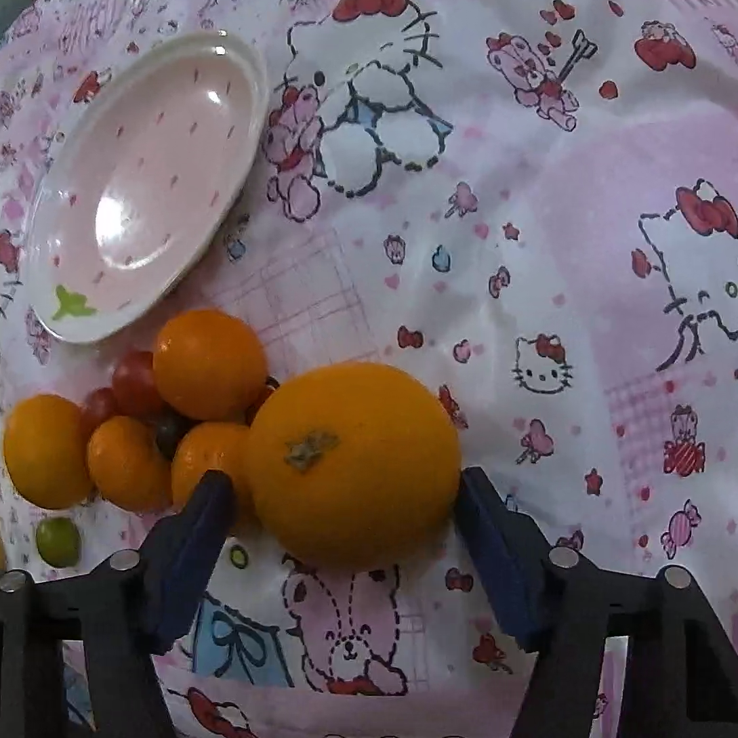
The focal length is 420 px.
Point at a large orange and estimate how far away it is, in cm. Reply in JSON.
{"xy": [354, 459], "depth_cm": 9.5}
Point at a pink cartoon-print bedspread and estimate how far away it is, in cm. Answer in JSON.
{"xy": [584, 174], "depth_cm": 11.4}
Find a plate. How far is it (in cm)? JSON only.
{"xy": [132, 202], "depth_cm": 21.7}
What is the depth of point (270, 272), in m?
0.160
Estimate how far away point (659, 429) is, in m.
0.093
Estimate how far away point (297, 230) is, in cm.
15.3
